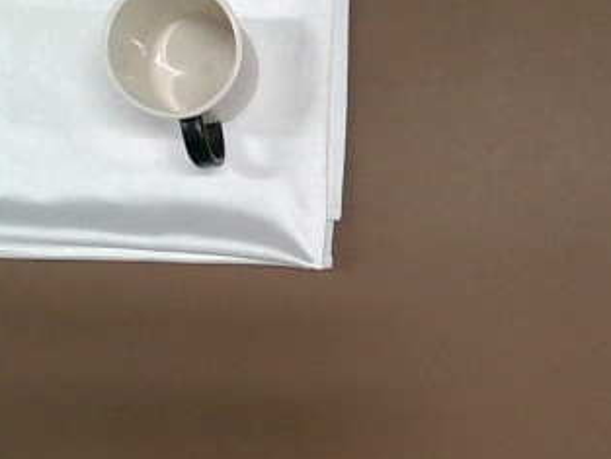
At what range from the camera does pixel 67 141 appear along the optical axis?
0.63 meters

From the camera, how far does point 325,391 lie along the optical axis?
1.988ft

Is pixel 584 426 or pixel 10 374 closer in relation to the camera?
pixel 584 426

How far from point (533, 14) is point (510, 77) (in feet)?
0.17

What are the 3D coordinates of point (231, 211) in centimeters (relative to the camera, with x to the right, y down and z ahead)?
(-5.5, -1.3, 60.5)

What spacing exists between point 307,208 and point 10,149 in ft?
0.77

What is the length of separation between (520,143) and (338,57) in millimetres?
157

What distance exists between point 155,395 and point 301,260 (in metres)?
0.16

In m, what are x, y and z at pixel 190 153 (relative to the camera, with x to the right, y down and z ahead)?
(-0.079, -0.053, 0.556)

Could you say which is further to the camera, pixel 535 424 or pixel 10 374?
pixel 10 374

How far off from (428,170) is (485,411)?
198 mm

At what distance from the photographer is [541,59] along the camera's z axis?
580mm

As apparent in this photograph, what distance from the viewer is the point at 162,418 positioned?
0.62m

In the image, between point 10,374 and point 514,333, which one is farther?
point 10,374

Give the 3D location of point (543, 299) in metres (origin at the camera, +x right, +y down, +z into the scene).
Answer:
(0.190, 0.056, 0.582)

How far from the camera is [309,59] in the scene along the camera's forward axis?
60.1 centimetres

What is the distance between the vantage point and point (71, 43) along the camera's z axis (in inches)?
24.73

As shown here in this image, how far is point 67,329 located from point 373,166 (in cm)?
27.6

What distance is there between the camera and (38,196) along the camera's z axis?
62.6 cm

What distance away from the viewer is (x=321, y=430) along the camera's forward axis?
0.61 m

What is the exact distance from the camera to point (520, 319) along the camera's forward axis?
1.918ft
